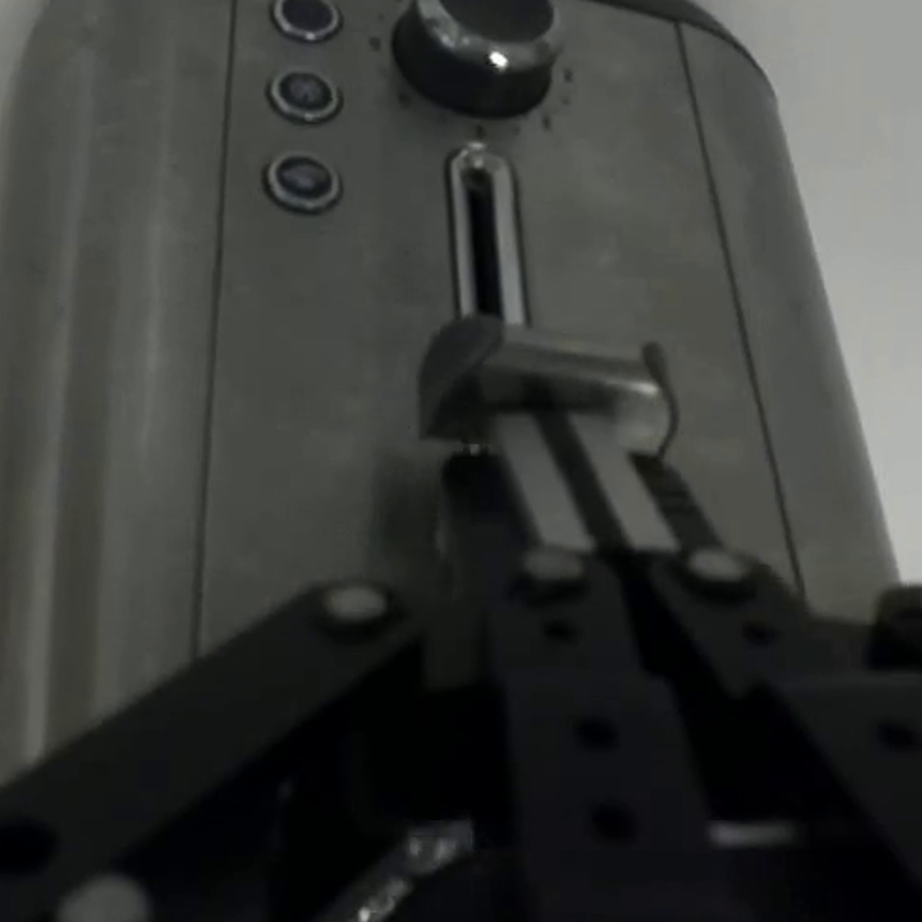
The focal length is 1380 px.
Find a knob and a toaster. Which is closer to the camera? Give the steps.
Knob: at (482, 34), depth: about 22.1 cm
Toaster: at (93, 300), depth: about 19.8 cm
Compare the depths: 19.8 < 22.1
Answer: toaster
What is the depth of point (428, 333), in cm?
19.8
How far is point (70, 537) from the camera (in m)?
0.175
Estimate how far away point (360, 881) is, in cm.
12.1
